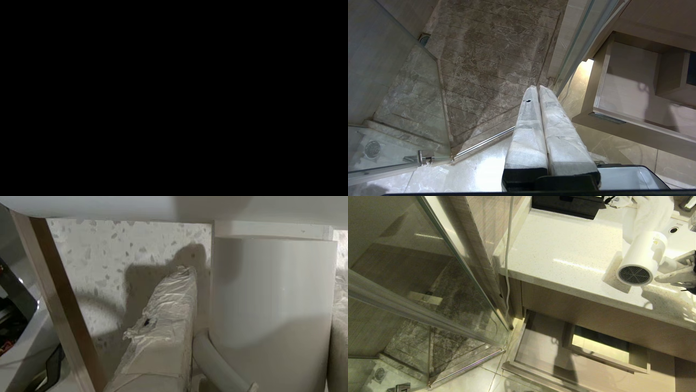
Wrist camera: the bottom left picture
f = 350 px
Along the camera's viewing axis, point (x=15, y=279) is 86 cm out.
The depth of point (x=39, y=321) is 86 cm.
The segment joining point (x=35, y=321) and point (x=52, y=348) has a length of 9 cm.
The distance from the camera to point (x=4, y=272) is 87 cm.
The z-distance from the camera to point (x=15, y=333) is 95 cm.
The camera sees point (x=52, y=348) at a depth of 91 cm.
